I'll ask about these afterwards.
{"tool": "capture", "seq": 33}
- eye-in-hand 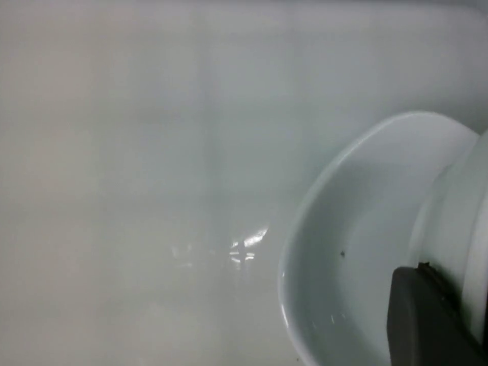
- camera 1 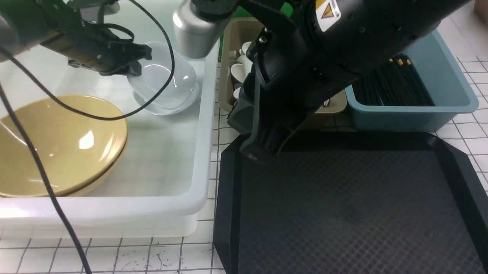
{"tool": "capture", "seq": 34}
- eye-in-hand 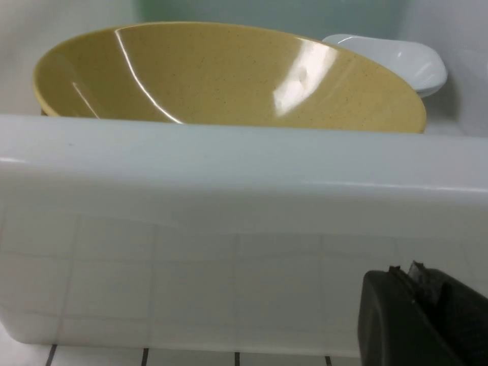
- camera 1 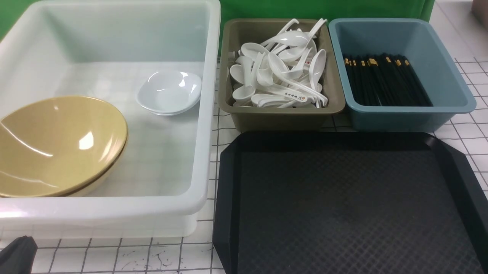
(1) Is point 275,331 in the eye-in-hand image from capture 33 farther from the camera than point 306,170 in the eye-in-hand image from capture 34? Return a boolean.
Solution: True
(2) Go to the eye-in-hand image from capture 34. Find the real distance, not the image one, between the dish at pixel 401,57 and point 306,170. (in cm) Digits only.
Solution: 41.8
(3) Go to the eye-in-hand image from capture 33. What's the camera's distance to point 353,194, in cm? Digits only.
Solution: 20.7
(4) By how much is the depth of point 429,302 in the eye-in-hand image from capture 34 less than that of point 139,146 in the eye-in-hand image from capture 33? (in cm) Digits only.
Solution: 12.3
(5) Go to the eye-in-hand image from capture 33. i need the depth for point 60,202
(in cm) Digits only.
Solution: 20.8
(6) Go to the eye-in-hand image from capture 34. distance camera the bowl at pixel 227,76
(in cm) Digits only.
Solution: 36.8
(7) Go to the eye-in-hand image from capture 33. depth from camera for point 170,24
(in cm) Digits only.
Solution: 24.2
